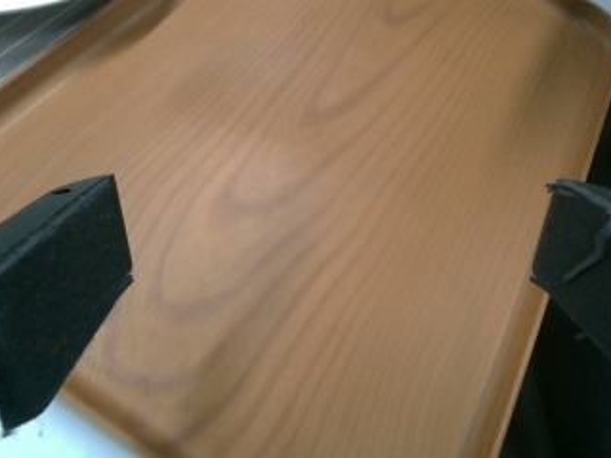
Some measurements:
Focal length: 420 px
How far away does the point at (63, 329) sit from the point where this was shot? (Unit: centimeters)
~6.9 centimeters.
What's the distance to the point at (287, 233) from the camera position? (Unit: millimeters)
~194 millimeters.
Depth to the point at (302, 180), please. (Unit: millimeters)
~207 millimeters.
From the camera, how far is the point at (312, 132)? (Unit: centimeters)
~21.9 centimeters.
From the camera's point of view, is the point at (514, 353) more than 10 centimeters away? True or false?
True.
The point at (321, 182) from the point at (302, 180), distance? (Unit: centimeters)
~1.0 centimeters.
